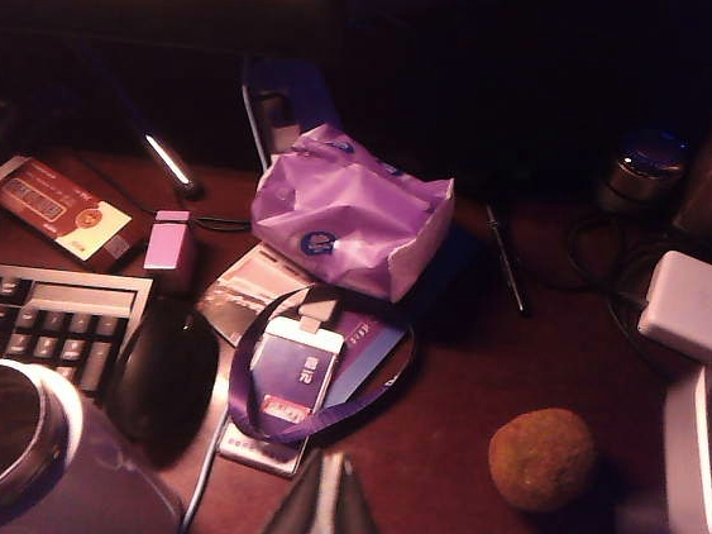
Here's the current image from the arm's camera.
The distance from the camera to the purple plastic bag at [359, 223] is 42.1 centimeters.
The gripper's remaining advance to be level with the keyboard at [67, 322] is 26.6 centimeters.
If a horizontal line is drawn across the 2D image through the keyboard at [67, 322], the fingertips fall below it.
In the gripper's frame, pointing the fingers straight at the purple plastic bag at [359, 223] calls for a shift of 1.3 centimeters left and 11.9 centimeters down.
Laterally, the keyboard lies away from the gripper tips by 22.3 centimeters left.
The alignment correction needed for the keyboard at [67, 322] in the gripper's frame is 22.3 centimeters left and 17.9 centimeters down.
